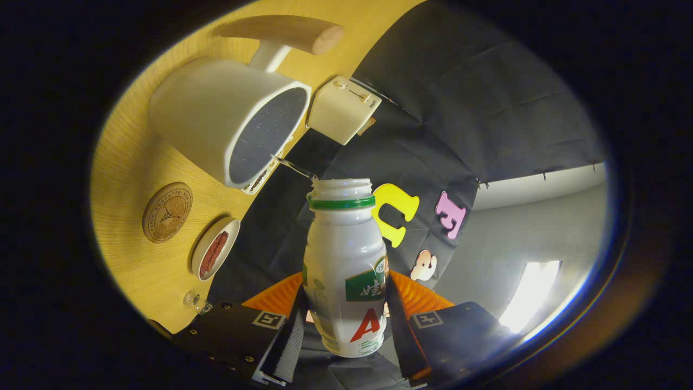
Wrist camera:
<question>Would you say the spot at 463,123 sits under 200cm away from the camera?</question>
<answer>Yes</answer>
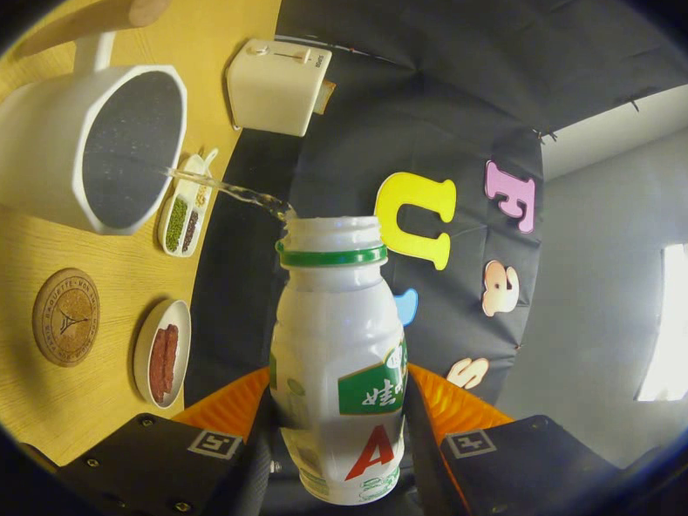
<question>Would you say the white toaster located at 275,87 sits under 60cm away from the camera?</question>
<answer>Yes</answer>
